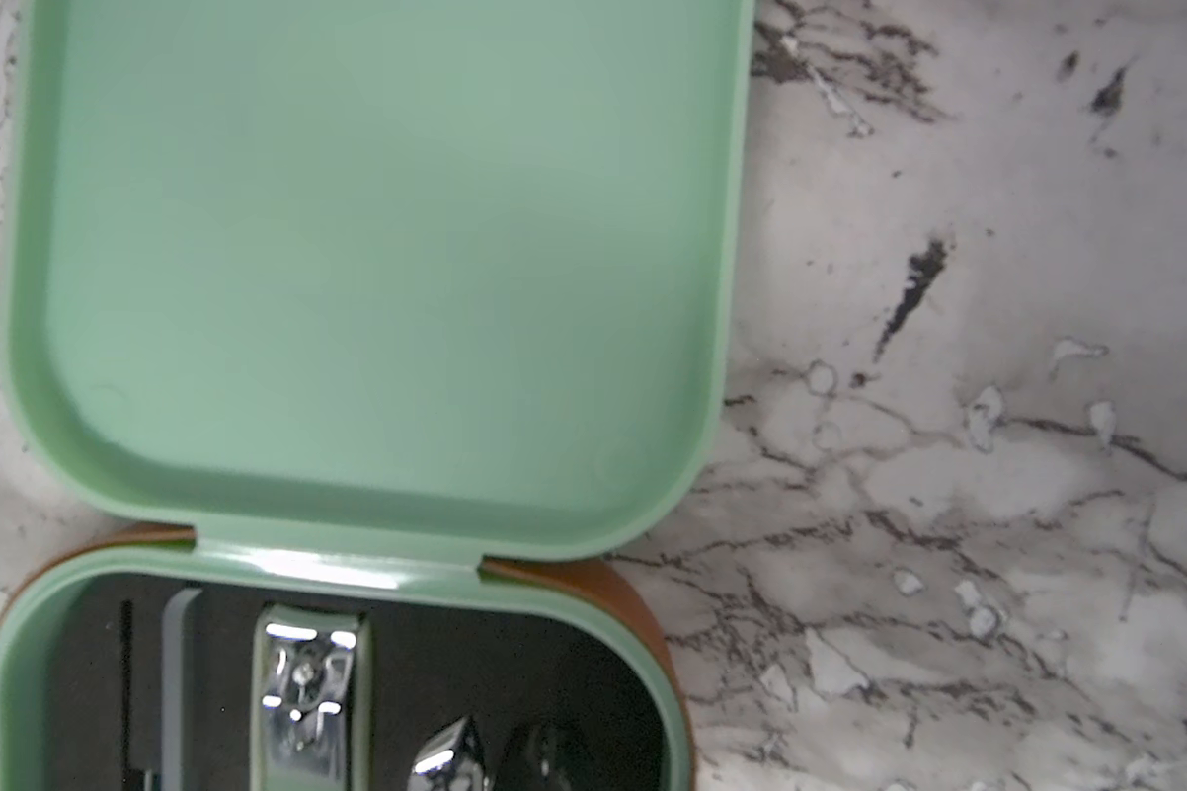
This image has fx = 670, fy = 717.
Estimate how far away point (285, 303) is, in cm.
9.5
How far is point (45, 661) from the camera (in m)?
0.102
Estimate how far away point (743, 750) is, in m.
0.116
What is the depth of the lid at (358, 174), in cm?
9.5
